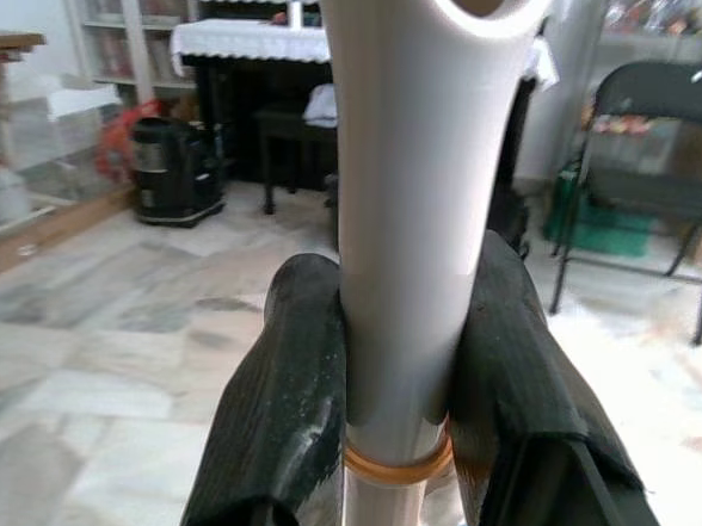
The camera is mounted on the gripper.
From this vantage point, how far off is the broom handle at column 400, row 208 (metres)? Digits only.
0.061
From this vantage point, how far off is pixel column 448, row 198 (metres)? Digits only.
0.061
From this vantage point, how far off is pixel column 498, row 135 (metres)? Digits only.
0.062
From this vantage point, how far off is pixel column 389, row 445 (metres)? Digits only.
0.086
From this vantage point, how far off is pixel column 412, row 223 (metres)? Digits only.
0.062
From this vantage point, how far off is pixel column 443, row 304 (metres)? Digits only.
0.069
